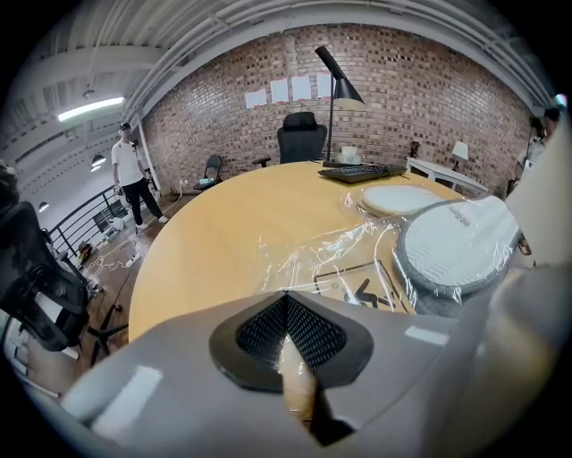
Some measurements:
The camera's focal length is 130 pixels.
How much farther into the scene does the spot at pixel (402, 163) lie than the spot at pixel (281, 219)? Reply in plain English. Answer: Depth-wise, the spot at pixel (402, 163) exceeds the spot at pixel (281, 219) by 101.2 centimeters.
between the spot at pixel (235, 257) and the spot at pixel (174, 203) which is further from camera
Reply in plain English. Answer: Of the pair the spot at pixel (235, 257) and the spot at pixel (174, 203), the one farther out is the spot at pixel (174, 203).
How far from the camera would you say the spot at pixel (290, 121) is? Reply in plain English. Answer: In this image, the depth of the spot at pixel (290, 121) is roughly 114.5 centimeters.
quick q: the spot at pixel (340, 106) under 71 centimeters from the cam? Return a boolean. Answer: False
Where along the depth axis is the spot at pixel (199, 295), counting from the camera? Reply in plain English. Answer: From the lens, the spot at pixel (199, 295) is about 11.5 centimeters away.
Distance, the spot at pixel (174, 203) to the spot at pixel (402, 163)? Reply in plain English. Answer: The 3D distance between the spot at pixel (174, 203) and the spot at pixel (402, 163) comes to 415.7 centimeters.
